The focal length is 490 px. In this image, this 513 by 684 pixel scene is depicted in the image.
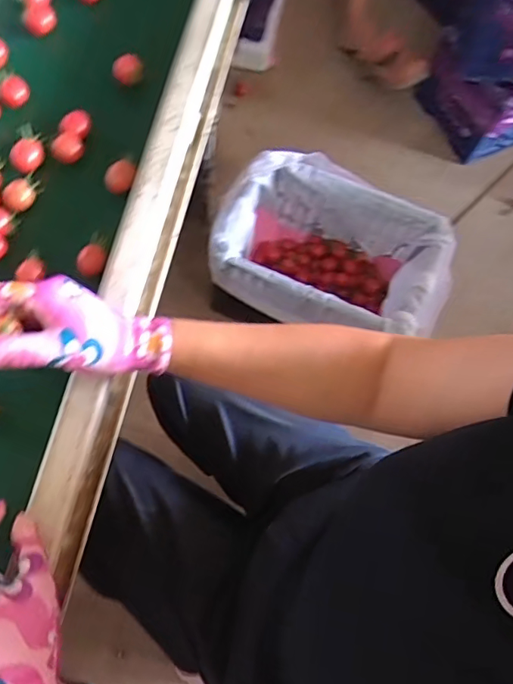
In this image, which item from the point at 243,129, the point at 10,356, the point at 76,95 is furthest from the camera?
the point at 243,129

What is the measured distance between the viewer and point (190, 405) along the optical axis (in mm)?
551

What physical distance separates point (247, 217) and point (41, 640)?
2.756 feet

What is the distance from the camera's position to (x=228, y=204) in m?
0.92

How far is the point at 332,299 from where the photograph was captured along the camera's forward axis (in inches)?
34.80

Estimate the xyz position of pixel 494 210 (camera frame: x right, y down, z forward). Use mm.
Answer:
(530, -283, 1246)

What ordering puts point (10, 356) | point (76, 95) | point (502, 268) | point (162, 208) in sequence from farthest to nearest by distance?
point (502, 268), point (76, 95), point (162, 208), point (10, 356)

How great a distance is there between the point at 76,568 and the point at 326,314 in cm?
61.4

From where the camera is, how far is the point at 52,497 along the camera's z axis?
369 mm

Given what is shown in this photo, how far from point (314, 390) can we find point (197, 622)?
0.28 metres

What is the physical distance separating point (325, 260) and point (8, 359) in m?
0.81

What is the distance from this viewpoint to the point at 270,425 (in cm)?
56.6

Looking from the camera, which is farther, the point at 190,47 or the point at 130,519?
the point at 190,47

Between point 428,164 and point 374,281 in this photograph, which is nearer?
point 374,281

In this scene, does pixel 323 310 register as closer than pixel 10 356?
No

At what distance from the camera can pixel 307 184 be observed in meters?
0.99

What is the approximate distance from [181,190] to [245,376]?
332 millimetres

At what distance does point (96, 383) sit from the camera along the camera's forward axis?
16.33 inches

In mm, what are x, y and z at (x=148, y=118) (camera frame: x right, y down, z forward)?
(-159, -313, 743)

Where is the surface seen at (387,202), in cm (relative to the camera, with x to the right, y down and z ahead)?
(23.2, -24.4, 98.1)

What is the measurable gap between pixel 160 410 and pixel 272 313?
41.0 cm

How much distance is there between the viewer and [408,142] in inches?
52.48

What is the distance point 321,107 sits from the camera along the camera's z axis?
4.554 feet
